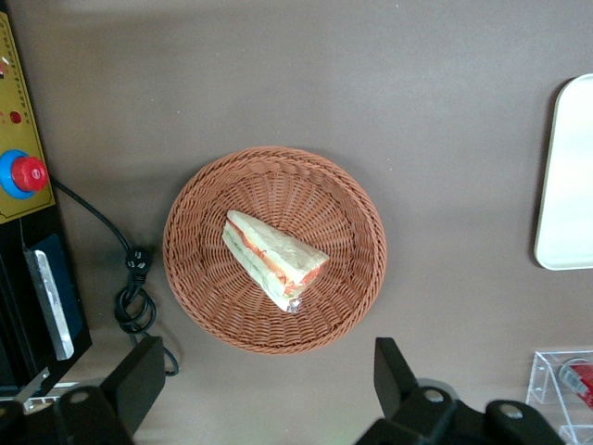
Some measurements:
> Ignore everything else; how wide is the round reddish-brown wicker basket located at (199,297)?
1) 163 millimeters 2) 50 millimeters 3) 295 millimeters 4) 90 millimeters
3
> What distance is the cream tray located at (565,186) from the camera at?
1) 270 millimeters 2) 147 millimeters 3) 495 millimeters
3
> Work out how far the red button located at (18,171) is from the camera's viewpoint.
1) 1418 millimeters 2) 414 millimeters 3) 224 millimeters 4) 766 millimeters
2
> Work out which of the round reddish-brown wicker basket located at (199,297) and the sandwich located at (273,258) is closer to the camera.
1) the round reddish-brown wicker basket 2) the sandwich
2
